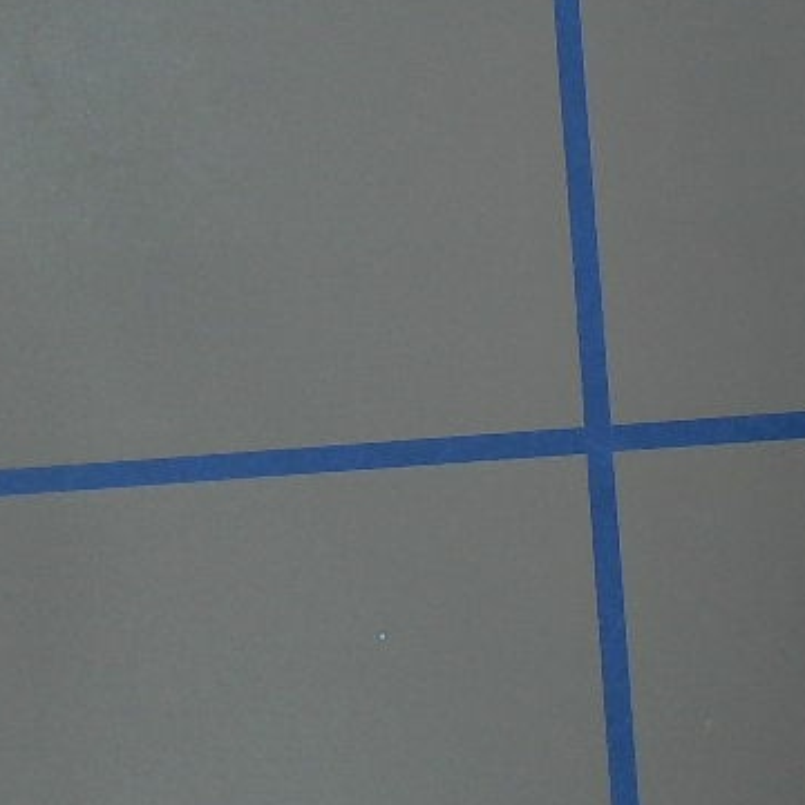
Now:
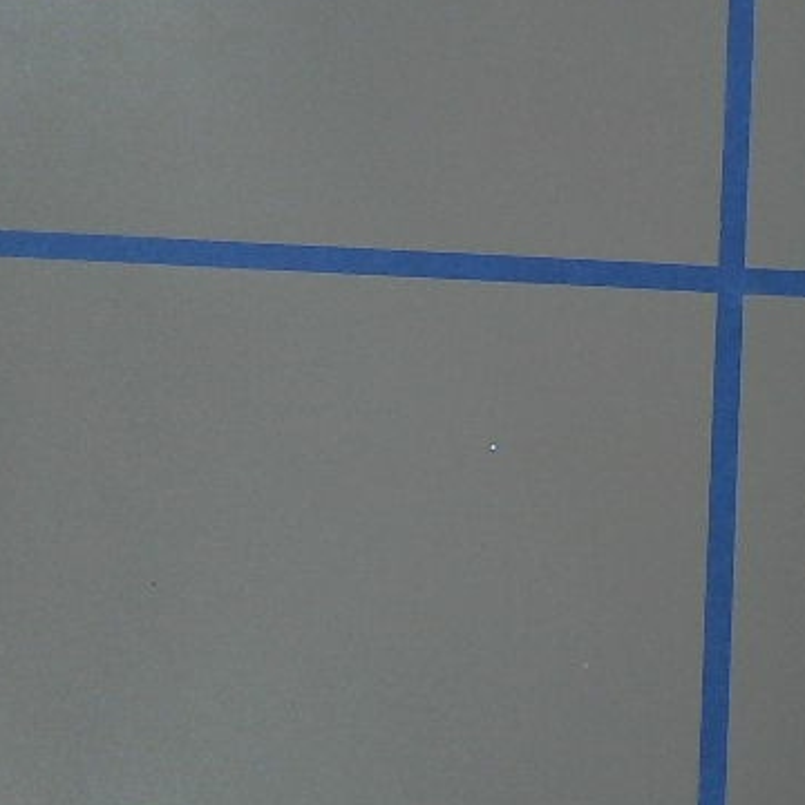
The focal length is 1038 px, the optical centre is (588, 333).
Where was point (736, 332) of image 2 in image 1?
[610, 491]
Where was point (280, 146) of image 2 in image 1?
[146, 361]
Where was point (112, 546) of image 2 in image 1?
[30, 772]
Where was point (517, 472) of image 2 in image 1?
[409, 657]
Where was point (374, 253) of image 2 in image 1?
[247, 456]
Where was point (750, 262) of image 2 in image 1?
[615, 419]
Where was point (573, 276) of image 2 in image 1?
[443, 454]
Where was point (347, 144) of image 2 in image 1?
[210, 351]
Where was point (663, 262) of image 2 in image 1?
[529, 430]
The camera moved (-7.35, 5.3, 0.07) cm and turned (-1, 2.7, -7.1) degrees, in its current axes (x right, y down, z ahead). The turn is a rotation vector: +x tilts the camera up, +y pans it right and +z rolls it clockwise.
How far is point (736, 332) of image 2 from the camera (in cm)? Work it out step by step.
Same point in image 1: (610, 491)
Lens distortion: small
Without the rotation = (610, 491) rotated by (1, -2.7, 7.1) degrees = (543, 471)
Disparity in x = 543 - 736 = -193 px
Pixels from centre = 543 - 588 = -45 px
Depth = (focal length * move right - pixels from centre * move ahead) / disparity = (1038 * (-7.35) - (-45) * 0.07) / (-193) = (-7629.3 - (-3.15)) / (-193) = -7626.15 / (-193) = 39.5 cm
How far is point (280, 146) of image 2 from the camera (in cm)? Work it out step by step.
Same point in image 1: (146, 361)
Lens distortion: small
Without the rotation = (146, 361) rotated by (1, -2.7, 7.1) degrees = (88, 284)
Disparity in x = 88 - 280 = -192 px
Pixels from centre = 88 - 588 = -500 px
Depth = (focal length * move right - pixels from centre * move ahead) / disparity = (1038 * (-7.35) - (-500) * 0.07) / (-192) = (-7629.3 - (-35)) / (-192) = -7594.3 / (-192) = 39.6 cm
